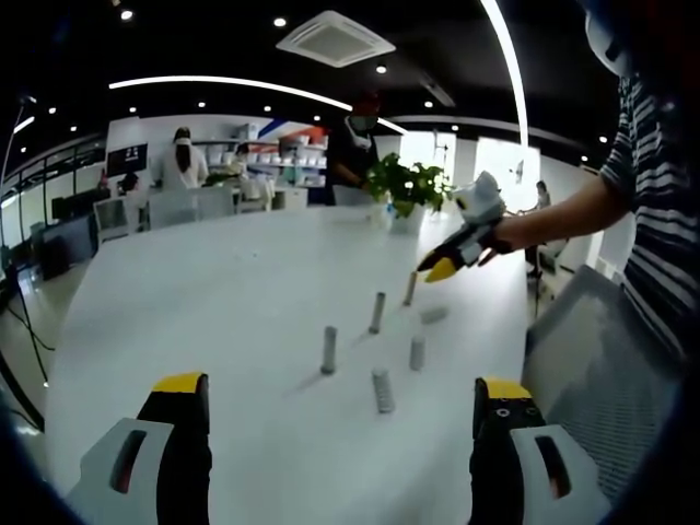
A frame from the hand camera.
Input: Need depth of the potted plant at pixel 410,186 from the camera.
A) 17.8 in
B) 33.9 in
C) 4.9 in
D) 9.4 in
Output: B) 33.9 in
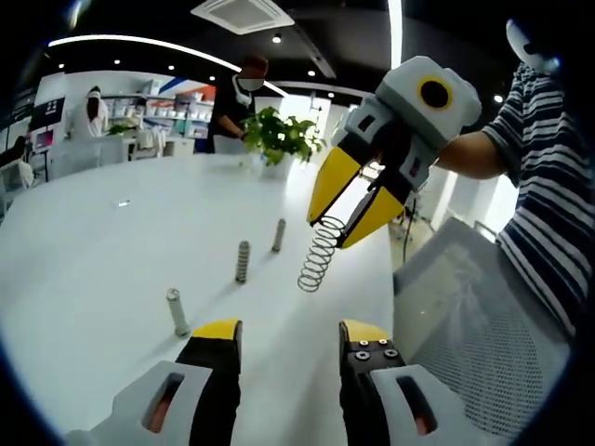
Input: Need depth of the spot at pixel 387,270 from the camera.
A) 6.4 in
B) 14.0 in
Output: B) 14.0 in
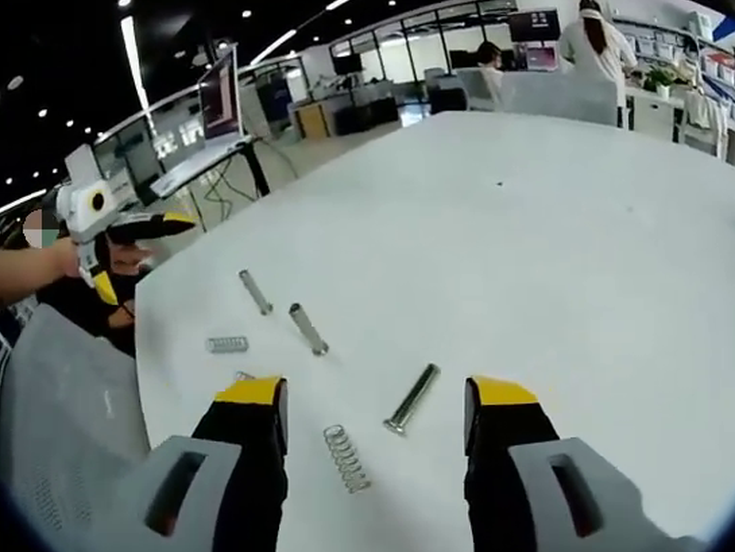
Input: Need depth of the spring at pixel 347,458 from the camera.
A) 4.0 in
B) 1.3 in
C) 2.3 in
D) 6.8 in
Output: D) 6.8 in
